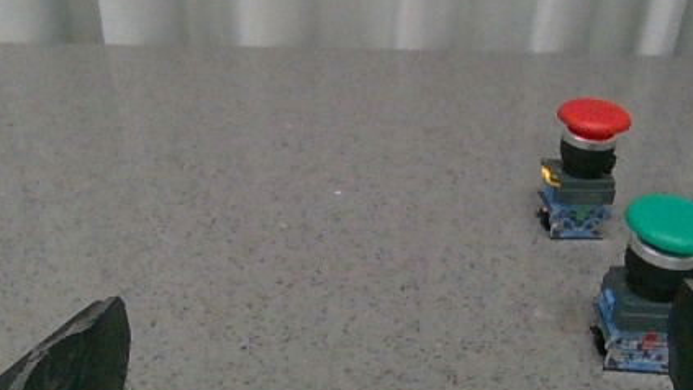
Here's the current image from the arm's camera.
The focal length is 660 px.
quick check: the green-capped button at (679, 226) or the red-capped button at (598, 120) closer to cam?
The green-capped button.

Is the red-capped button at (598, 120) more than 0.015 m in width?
Yes.

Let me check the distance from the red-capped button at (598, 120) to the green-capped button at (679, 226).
9.9 cm.

